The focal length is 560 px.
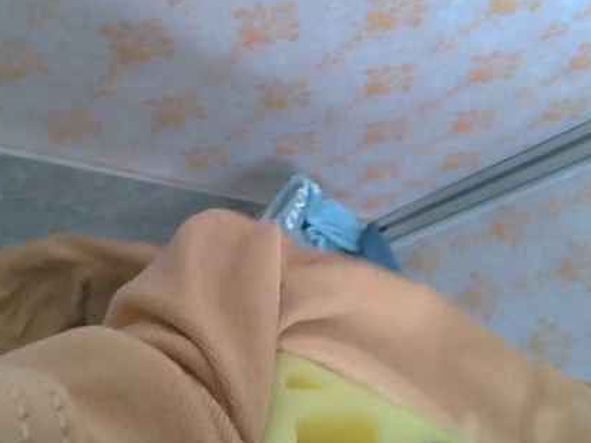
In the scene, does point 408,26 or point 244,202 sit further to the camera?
point 244,202

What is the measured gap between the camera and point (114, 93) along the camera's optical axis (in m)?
0.440

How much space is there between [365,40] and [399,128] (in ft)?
0.536

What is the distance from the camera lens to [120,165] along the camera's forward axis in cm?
53.4

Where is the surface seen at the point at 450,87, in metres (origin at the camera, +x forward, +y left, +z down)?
(0.526, -0.144, -0.125)

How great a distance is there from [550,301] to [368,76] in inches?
14.37

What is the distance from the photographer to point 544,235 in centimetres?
68.5

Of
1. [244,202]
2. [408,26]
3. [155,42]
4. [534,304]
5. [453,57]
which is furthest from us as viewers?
[534,304]

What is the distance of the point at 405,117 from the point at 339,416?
517mm

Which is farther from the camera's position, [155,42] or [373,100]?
[373,100]

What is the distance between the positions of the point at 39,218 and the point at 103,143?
0.307 feet

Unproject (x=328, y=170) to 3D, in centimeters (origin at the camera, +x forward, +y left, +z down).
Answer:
(64.9, -3.7, -6.0)

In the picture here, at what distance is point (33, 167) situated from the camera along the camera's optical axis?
47.1cm

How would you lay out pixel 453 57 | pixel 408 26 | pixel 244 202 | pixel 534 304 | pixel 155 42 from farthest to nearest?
1. pixel 534 304
2. pixel 244 202
3. pixel 453 57
4. pixel 408 26
5. pixel 155 42

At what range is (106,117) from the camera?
0.468 metres

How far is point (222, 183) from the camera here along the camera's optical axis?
0.612 meters

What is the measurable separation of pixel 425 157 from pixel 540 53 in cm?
19.0

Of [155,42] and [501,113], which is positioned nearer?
[155,42]

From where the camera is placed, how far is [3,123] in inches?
17.62

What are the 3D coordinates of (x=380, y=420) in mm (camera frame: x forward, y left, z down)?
(73, -10, 25)

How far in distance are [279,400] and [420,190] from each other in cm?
70.4

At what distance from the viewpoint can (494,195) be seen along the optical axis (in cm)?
71.9

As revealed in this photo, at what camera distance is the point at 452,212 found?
760 millimetres
